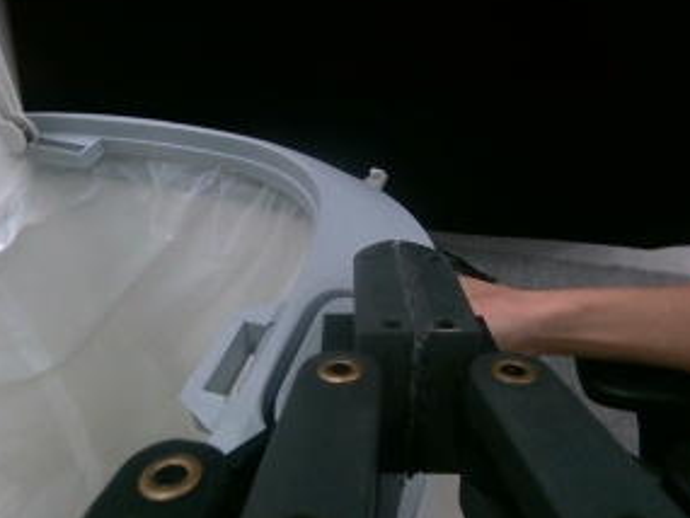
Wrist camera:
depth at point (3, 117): 187 millimetres
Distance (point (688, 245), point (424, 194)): 627 millimetres
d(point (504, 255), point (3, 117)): 1129 millimetres
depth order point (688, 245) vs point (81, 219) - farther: point (688, 245)
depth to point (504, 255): 1204 millimetres
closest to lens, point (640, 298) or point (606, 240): point (640, 298)
